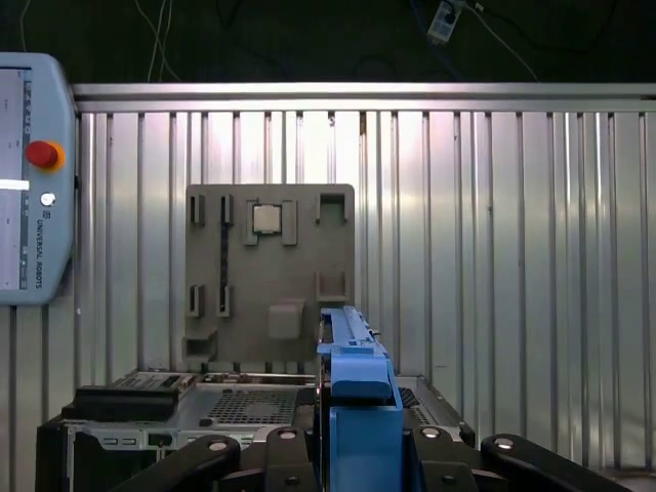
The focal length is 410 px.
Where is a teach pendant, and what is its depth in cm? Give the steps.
Location: (26, 174)
Edges: (38, 53), (38, 304)
Size in pixels = 304 - 53 = 251 px
Actual size ≈ 29.5 cm
Distance = focal length × actual size / size in pixels = 410 × 29.5 / 251 = 48.2 cm
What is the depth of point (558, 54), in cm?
138.2
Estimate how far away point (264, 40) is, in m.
1.354
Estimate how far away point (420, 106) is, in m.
0.514
